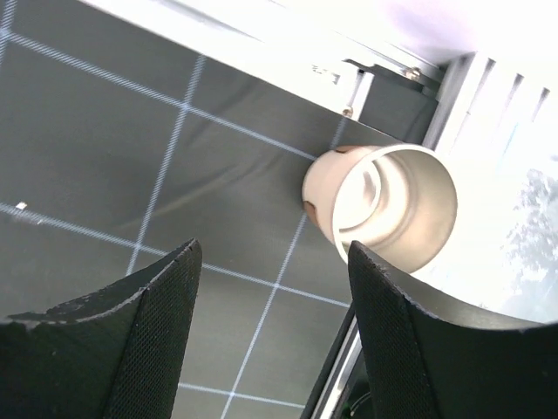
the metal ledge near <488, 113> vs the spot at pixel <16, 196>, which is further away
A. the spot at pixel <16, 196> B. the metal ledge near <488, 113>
B.
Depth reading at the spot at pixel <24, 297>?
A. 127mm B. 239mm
B.
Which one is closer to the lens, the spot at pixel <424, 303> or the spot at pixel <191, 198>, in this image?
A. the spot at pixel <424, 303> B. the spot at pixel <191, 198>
A.
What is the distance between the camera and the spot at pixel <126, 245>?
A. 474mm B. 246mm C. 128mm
B.
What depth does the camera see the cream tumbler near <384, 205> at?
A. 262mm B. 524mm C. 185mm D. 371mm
A.
